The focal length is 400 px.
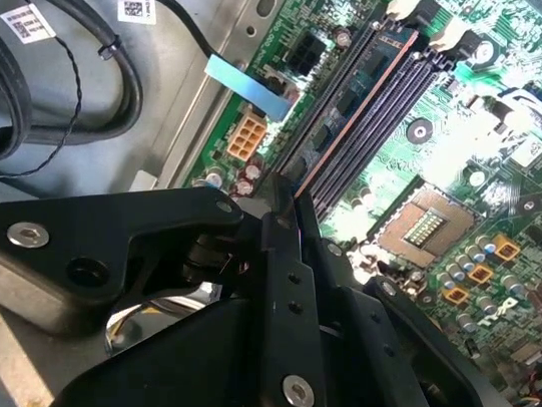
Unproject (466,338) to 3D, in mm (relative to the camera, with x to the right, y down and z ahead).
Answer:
(125, 86, 250)

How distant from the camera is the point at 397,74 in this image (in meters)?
0.161

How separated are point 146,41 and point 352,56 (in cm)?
8.8

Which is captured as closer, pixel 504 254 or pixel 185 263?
pixel 185 263

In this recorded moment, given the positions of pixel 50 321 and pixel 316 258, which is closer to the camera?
pixel 50 321

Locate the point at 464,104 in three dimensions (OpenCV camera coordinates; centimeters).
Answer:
(8.5, -4.3, 17.4)

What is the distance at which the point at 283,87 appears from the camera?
16.2cm

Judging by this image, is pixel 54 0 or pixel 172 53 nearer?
pixel 54 0

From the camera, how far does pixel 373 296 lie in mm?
112

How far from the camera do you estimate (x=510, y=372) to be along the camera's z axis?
0.250 m

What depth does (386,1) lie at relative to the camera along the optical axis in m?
0.153

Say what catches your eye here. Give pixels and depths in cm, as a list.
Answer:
- ram (356, 97): 16.7 cm

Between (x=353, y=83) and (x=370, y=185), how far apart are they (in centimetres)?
5.3

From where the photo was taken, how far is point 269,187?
15.2 cm

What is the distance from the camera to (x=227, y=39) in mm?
170

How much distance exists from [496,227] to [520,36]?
0.310 feet

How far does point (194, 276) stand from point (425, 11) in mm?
119

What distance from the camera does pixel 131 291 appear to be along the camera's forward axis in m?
0.091
